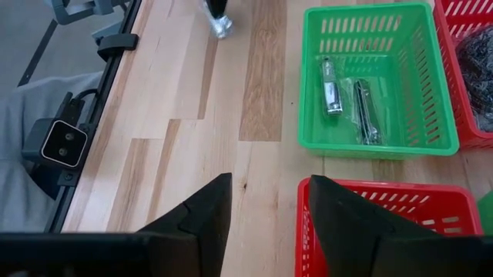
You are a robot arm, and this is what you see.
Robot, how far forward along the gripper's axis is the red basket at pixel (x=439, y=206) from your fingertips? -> 5.7 centimetres forward.
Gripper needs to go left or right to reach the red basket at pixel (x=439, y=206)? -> It's right for the red basket at pixel (x=439, y=206).
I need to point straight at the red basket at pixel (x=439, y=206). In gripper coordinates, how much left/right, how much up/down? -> The gripper should go 13.1 centimetres right and 5.4 centimetres down.
